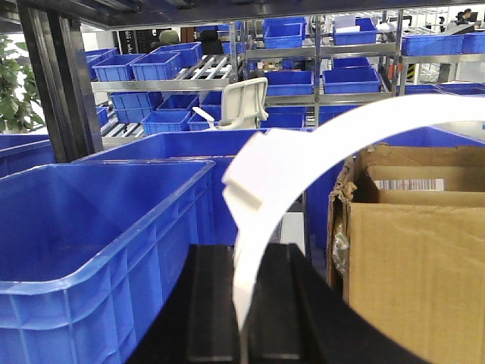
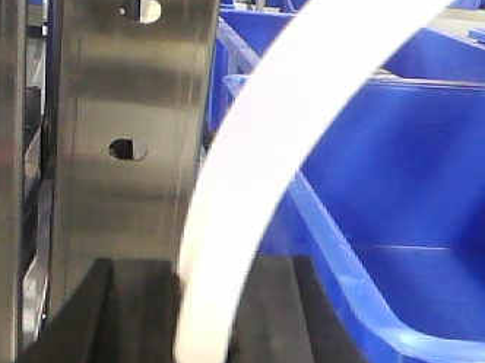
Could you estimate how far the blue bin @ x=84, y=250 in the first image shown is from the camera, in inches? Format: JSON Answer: {"answer_in": 25.8}
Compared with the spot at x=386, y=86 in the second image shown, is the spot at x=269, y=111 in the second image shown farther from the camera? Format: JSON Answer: {"answer": false}
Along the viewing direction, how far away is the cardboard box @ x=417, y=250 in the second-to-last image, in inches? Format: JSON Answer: {"answer_in": 12.3}
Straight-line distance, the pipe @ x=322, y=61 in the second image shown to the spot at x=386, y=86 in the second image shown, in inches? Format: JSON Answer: {"answer_in": 22.7}
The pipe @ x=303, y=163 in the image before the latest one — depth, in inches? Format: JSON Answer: {"answer_in": 3.8}
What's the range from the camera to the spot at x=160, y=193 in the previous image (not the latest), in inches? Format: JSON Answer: {"answer_in": 25.4}
